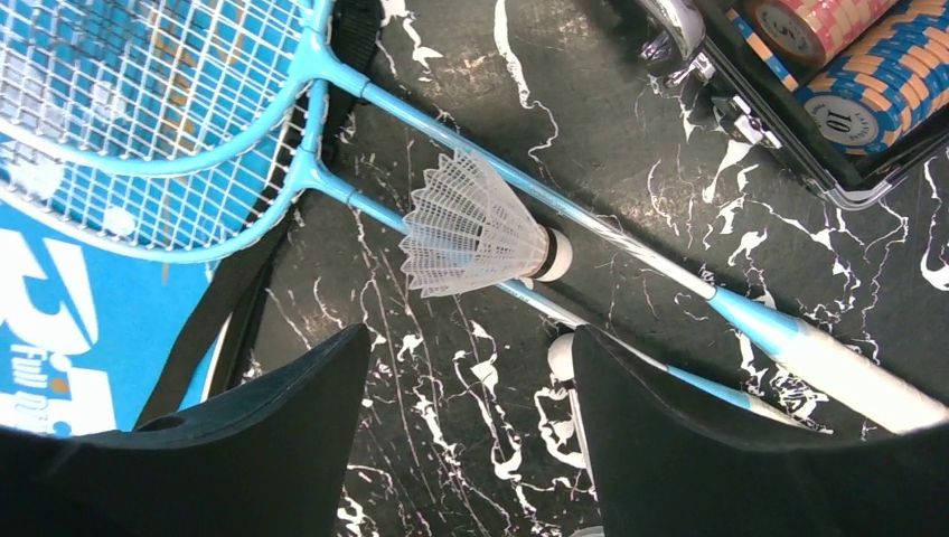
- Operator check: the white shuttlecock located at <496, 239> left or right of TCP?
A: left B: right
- B
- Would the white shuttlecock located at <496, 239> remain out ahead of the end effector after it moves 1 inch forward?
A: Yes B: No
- A
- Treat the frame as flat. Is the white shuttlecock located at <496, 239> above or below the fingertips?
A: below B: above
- B
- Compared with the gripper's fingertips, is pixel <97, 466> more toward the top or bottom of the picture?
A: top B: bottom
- B
